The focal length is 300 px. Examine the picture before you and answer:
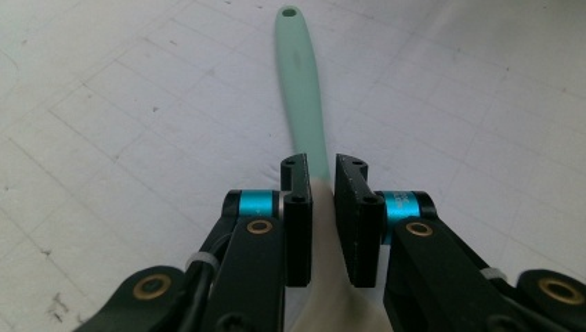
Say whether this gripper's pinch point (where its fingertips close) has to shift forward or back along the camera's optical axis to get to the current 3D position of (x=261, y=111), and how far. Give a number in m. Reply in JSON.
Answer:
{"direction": "forward", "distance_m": 0.023}

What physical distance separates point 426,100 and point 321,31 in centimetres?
6.7

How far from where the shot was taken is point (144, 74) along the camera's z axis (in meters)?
0.151

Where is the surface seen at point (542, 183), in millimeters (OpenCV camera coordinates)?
(96, 7, 114)

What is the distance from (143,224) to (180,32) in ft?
0.359

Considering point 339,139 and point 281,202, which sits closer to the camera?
point 281,202

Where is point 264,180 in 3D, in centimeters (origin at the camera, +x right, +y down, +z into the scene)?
(-1.1, 0.6, 12.0)

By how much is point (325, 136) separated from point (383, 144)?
0.024m

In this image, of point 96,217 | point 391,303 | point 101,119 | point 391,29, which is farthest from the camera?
point 391,29

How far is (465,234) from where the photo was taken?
10.6 cm

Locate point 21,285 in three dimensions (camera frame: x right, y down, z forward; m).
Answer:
(-0.095, 0.042, 0.104)

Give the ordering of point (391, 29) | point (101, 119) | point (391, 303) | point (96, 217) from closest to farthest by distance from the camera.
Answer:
point (391, 303), point (96, 217), point (101, 119), point (391, 29)

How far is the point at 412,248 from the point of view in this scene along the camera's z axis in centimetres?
6.1

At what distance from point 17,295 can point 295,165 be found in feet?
0.346

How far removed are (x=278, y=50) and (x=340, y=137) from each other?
0.061m

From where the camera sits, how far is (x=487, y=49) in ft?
0.490

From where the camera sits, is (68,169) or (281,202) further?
(68,169)

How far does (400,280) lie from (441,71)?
11.5 centimetres

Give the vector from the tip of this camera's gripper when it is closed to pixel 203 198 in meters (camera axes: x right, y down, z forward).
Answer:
(-0.044, 0.005, 0.003)

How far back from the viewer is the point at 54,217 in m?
0.115

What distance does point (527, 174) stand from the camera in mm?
116

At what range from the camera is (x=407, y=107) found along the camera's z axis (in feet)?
0.440

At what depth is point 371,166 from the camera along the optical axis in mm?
121

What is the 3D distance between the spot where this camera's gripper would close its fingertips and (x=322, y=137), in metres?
0.021

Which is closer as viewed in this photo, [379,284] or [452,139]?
[379,284]

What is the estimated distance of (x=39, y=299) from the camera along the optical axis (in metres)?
0.101

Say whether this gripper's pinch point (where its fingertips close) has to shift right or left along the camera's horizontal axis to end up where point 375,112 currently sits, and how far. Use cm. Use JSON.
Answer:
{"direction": "right", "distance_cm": 2.7}
